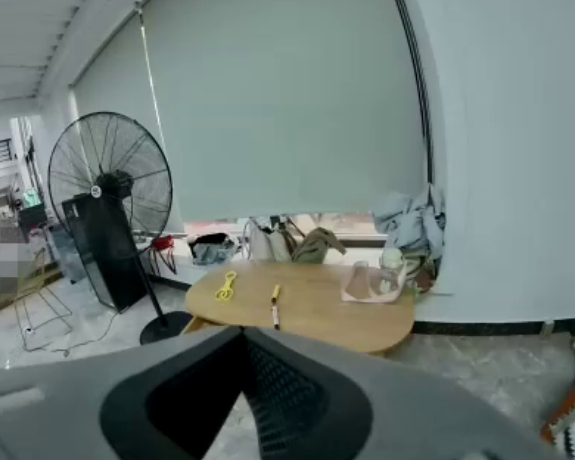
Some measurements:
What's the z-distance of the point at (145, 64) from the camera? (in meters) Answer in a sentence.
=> The camera sees the point at (145, 64) at a depth of 1.276 m.
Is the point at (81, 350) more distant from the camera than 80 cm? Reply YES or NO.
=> YES
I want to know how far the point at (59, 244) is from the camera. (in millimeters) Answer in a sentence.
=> In this image, the depth of the point at (59, 244) is roughly 1848 mm.
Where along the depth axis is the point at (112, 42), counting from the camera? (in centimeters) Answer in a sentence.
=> In camera coordinates, the point at (112, 42) has a depth of 126.8 cm.
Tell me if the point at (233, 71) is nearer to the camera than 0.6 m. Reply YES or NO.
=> NO
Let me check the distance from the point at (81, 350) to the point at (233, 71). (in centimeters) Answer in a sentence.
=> The actual distance between the point at (81, 350) and the point at (233, 71) is close to 220.5 cm.
